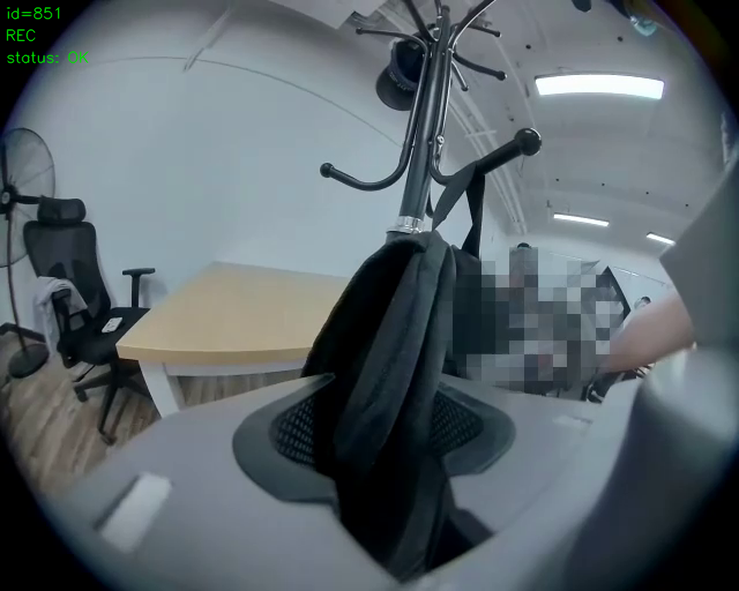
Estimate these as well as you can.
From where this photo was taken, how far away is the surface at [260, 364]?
Close to 265 millimeters.
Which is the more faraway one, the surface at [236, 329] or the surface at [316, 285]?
Looks like the surface at [316, 285].
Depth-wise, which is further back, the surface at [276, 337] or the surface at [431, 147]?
The surface at [276, 337] is further away.
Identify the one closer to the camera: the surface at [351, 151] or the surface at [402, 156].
The surface at [402, 156], I think.
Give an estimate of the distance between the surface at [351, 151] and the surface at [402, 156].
Roughly 1340 millimeters in a straight line.
